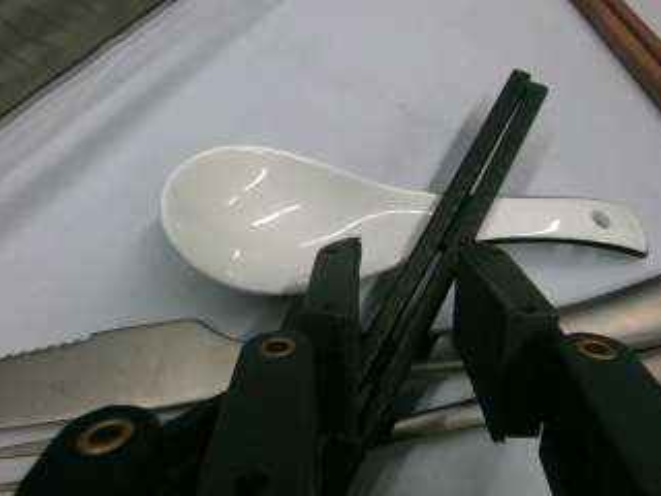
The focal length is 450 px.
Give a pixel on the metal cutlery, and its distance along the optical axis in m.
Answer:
(657, 311), 0.113 m

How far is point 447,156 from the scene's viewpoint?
14.5cm

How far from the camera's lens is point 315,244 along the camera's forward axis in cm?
11.7

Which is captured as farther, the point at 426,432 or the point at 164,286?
the point at 164,286

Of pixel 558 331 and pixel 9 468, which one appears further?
pixel 9 468

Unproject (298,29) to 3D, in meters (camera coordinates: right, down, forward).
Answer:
(-0.012, -0.084, 0.173)

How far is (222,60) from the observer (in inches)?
6.46

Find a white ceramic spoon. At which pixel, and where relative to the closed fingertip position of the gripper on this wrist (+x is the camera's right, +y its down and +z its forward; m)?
[265, 220], offset (-0.036, -0.015, 0.004)

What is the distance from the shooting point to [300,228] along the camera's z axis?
0.118 meters

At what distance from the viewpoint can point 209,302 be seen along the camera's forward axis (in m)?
0.121

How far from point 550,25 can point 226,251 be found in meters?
0.164

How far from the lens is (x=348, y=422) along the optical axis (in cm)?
7.6

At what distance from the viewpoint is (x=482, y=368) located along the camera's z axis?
77 millimetres

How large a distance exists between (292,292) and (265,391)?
49mm

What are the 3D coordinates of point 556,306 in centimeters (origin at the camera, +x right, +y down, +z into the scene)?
(6.3, 1.6, 11.9)

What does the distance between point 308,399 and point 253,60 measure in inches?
5.47

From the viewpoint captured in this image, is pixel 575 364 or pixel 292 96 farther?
pixel 292 96

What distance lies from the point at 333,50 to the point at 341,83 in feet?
0.057

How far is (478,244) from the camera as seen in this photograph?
9.2cm
